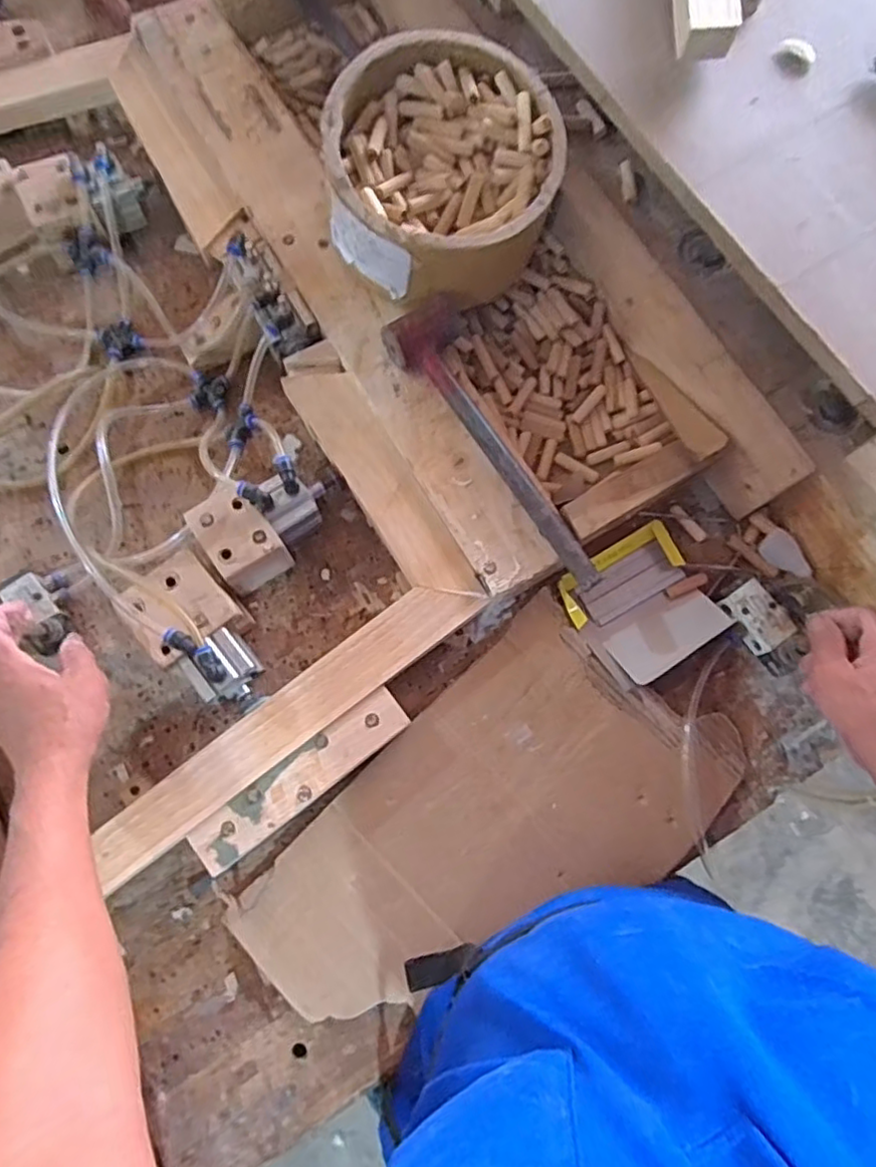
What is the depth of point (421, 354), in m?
0.583
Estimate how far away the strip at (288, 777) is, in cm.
57.4
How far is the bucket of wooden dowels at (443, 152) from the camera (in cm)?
63.3
